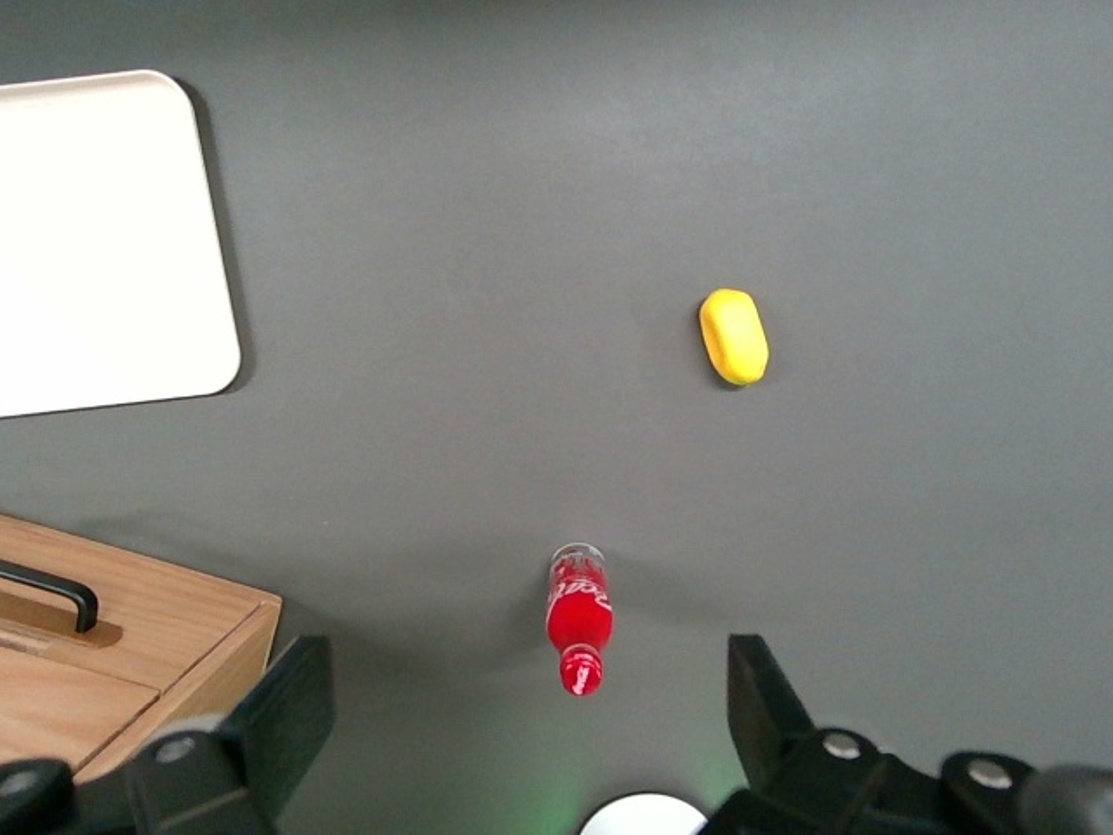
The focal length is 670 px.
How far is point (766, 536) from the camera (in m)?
0.624
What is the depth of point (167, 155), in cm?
55.9
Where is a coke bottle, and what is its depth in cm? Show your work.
Pixel: (581, 618)
Edge pixels: (546, 619), (611, 619)
Size in pixels = 611 − 546 = 65 px
Physical size ≈ 4.9 cm
Depth = focal length × physical size ÷ size in pixels = 670 × 4.9 ÷ 65 = 50.5 cm
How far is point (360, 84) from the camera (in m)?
0.555
